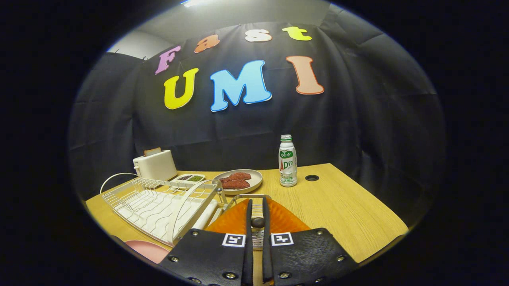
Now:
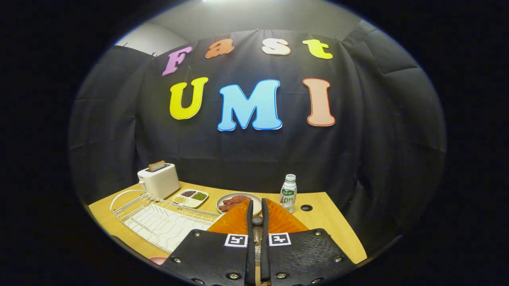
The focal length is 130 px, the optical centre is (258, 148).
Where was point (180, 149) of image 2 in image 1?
[176, 137]
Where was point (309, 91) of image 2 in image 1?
[294, 66]
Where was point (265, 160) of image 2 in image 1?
[261, 134]
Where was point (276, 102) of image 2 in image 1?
[263, 77]
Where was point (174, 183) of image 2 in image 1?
[170, 169]
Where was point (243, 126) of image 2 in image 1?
[235, 103]
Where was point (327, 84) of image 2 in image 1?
[310, 59]
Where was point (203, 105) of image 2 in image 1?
[195, 92]
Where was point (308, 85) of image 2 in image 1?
[292, 61]
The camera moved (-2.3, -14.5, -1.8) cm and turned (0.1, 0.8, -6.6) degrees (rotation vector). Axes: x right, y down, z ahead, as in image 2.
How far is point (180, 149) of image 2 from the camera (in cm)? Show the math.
Same point in image 1: (176, 137)
Lens distortion: too large to triangulate
Depth by eye ≈ 70.2 cm
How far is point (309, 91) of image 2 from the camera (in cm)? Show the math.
Same point in image 1: (294, 66)
Lens distortion: too large to triangulate
Depth by eye ≈ 56.4 cm
